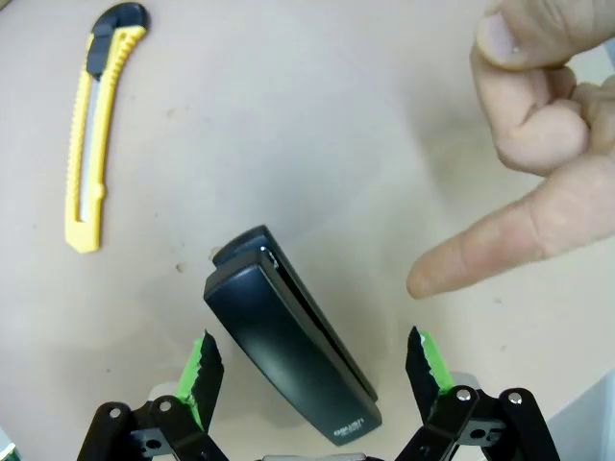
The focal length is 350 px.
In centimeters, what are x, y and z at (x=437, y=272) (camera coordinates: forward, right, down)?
(10.6, 4.1, 1.1)

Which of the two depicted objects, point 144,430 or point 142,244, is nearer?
point 144,430

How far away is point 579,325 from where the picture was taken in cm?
19.1

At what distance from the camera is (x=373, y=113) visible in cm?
17.1

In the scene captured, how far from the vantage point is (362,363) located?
188 millimetres

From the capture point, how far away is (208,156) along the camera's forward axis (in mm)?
171

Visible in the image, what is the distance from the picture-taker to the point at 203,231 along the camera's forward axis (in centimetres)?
17.6

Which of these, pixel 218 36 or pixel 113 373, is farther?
pixel 113 373

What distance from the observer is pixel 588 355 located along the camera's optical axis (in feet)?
0.64

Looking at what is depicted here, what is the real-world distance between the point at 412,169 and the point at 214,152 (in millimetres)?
102

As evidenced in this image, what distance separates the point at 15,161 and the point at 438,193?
0.26m

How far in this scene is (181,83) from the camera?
16.5cm

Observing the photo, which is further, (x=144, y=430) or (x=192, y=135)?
(x=192, y=135)

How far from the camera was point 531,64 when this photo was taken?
0.264 ft

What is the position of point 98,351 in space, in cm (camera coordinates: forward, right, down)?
(18.4, -13.1, 7.1)

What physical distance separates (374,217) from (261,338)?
8.4 cm

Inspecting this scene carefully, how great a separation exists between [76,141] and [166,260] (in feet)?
0.28

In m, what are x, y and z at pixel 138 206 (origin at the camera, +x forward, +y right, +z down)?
(0.173, -0.091, -0.017)

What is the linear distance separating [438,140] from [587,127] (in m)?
0.10

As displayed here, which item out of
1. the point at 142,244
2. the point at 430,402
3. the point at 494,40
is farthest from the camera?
the point at 142,244

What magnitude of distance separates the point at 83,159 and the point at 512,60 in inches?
8.01

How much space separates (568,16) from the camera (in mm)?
60

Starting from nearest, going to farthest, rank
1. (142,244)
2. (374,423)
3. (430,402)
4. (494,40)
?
(494,40), (430,402), (374,423), (142,244)
